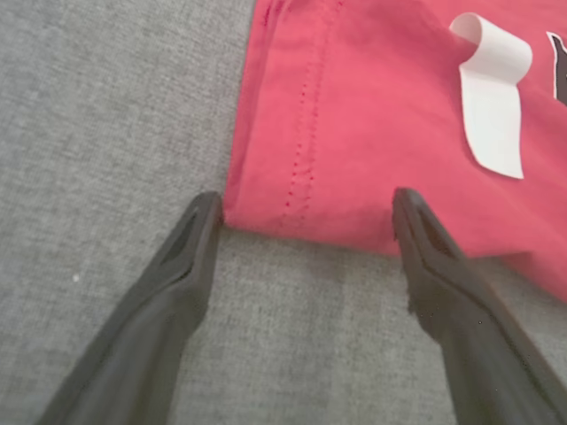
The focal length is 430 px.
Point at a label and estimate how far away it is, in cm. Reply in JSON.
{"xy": [492, 95], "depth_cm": 15.4}
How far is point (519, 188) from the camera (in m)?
0.15
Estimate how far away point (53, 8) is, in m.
0.10
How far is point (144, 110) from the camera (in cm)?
10.2
